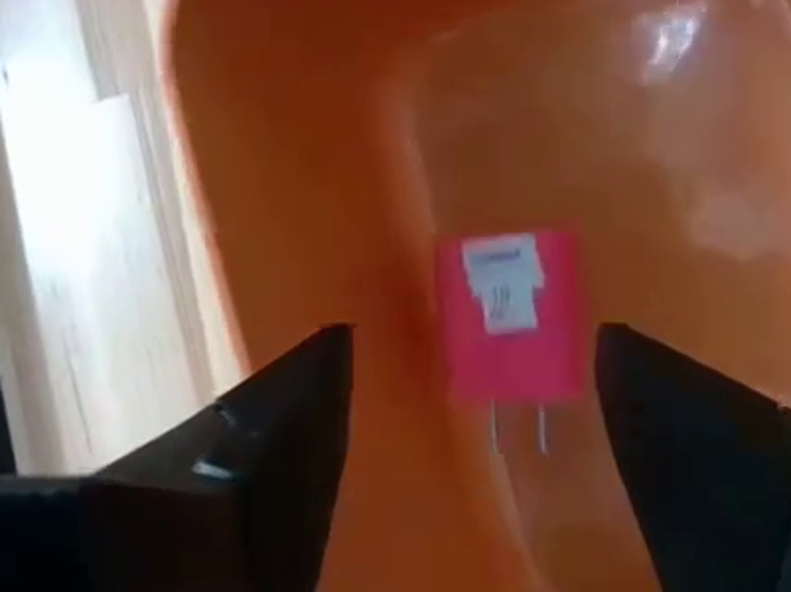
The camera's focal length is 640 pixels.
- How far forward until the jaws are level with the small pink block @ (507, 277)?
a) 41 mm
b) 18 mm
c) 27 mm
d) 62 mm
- a
